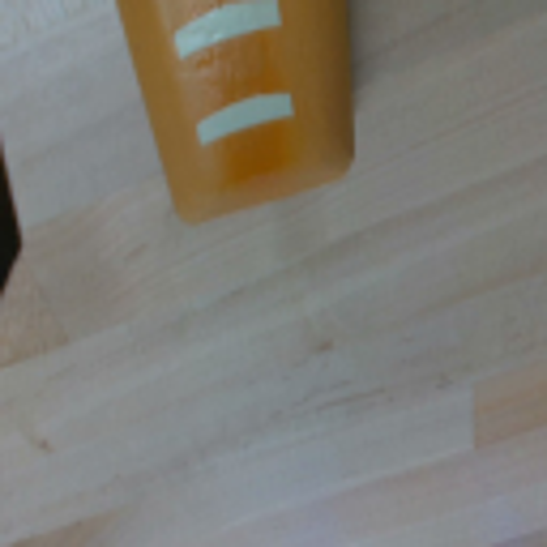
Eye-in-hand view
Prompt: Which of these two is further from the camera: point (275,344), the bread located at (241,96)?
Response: Point (275,344), by depth.

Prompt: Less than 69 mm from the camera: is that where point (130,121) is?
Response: no

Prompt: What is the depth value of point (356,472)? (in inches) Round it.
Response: The depth is 9 in.

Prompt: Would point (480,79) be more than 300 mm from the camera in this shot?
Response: no

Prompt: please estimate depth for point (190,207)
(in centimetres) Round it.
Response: Close to 12 cm.

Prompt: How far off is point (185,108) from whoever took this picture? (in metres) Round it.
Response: The depth is 0.11 m.

